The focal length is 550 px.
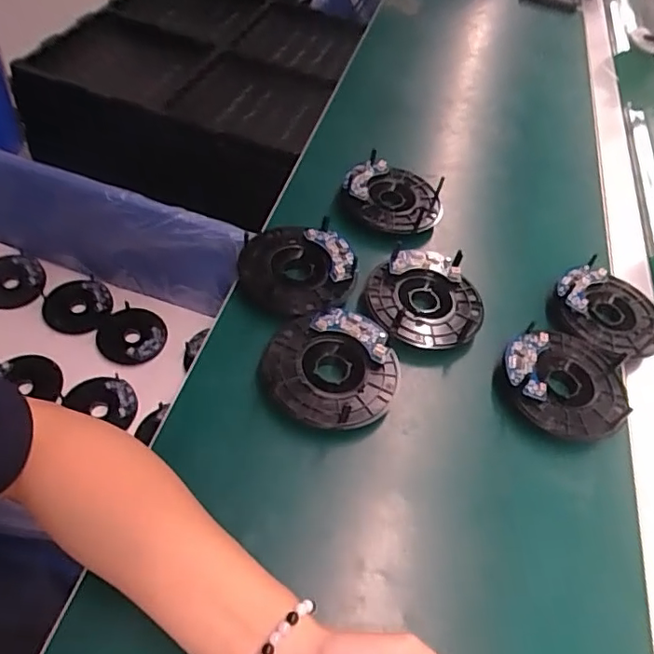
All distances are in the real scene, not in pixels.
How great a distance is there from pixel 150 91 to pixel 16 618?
868 millimetres

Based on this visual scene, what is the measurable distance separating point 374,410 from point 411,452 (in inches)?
1.60

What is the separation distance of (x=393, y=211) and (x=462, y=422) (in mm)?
231

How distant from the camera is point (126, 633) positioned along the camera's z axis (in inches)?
11.84

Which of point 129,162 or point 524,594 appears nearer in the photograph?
point 524,594

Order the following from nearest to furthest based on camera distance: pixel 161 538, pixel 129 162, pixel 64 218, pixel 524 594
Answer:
pixel 161 538
pixel 524 594
pixel 64 218
pixel 129 162

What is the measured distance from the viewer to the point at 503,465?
41.5cm

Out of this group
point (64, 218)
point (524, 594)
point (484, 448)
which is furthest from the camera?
point (64, 218)

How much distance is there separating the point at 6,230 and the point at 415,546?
0.83 m

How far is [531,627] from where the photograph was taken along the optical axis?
0.34 m

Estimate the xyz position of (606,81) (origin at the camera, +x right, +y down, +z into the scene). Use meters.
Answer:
(0.535, -0.471, 1.053)

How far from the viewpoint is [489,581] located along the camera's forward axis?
0.36 metres

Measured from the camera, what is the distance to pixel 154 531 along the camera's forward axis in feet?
0.95

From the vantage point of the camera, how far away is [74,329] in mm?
888

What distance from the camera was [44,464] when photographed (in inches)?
12.14

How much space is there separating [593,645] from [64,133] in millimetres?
1075

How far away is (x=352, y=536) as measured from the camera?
1.184ft

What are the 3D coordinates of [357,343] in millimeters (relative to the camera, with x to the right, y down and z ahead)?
(24, 13, 434)

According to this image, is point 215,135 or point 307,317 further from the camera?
point 215,135

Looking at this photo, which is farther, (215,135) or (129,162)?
(129,162)

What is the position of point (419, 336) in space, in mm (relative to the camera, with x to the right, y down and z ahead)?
(78, 8, 460)

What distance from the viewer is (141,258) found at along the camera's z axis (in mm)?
828

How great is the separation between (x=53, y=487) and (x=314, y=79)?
2.920 feet
